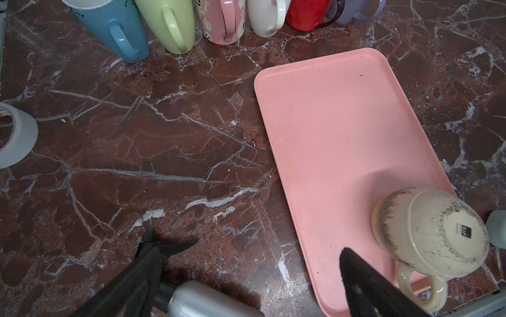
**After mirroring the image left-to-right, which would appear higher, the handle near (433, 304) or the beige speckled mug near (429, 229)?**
the beige speckled mug

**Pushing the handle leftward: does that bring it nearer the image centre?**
yes

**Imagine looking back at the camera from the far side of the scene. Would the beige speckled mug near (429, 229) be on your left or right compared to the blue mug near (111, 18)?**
left

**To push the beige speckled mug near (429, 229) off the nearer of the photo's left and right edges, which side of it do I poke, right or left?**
left

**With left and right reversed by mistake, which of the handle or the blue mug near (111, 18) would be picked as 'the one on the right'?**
the blue mug

